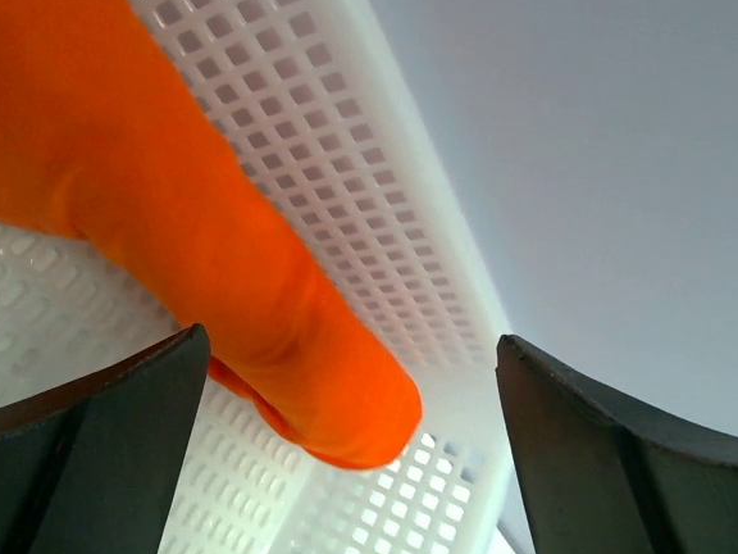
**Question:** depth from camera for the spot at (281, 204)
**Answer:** 23 cm.

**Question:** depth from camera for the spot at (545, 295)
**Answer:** 23 cm.

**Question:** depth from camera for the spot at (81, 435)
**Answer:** 8 cm.

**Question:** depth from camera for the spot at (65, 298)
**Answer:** 19 cm.

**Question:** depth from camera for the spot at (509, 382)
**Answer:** 14 cm.

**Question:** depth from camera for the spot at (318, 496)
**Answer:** 28 cm.

